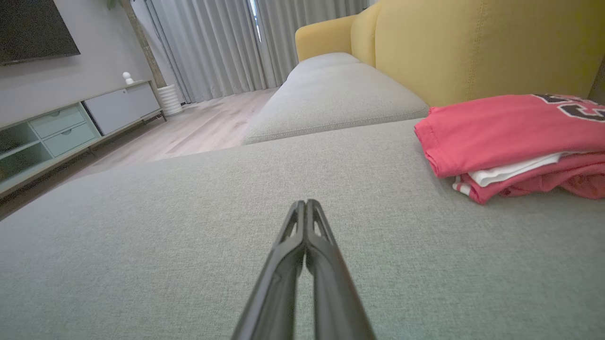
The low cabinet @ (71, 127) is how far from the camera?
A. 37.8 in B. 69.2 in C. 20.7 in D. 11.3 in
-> B
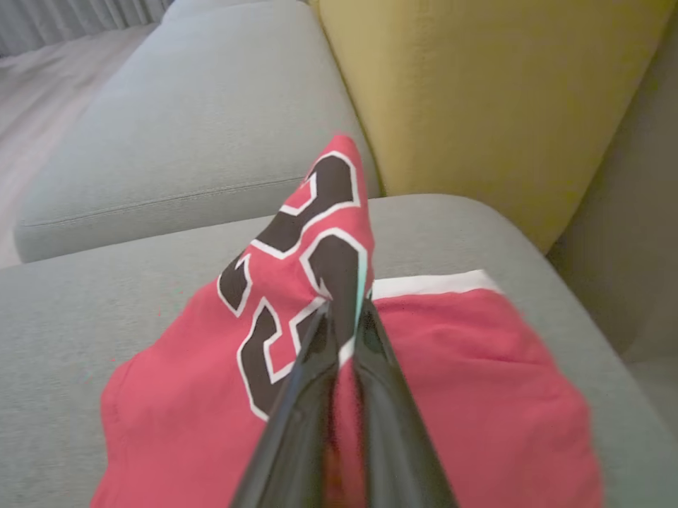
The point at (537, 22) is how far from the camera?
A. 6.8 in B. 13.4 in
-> B
